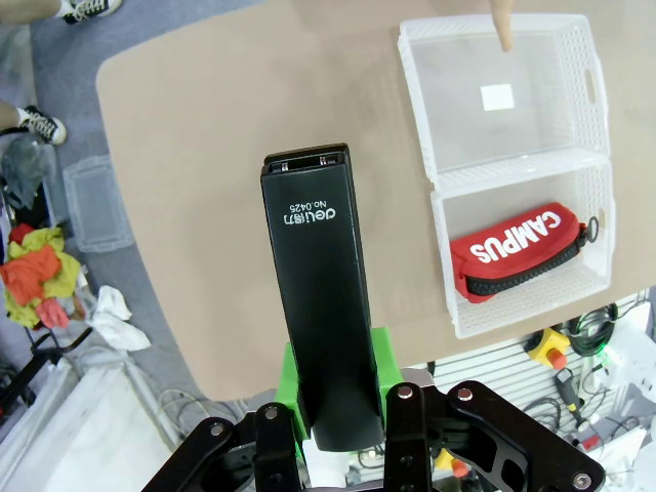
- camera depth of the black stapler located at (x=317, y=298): 116 millimeters
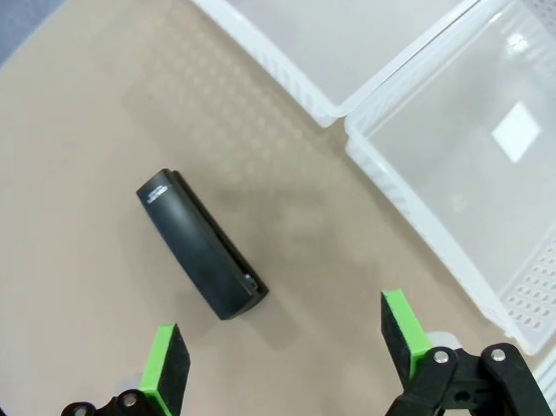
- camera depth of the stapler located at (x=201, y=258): 230 millimeters
